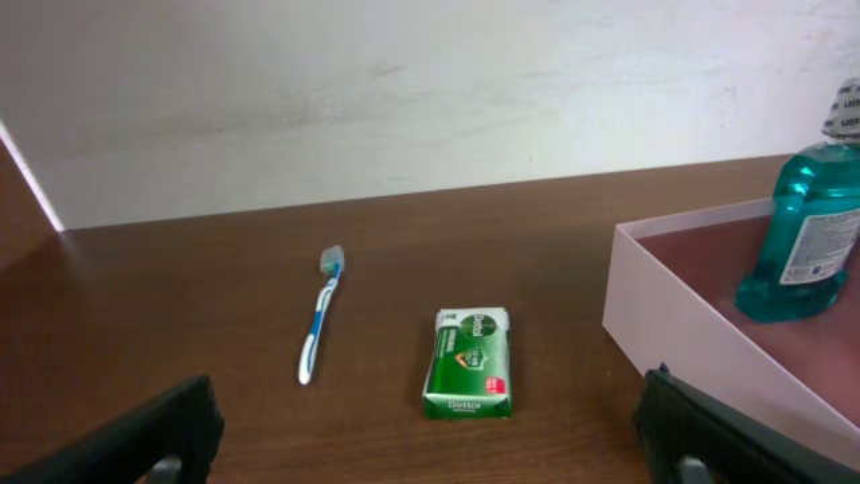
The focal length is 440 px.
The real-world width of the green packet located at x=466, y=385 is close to 5 cm.
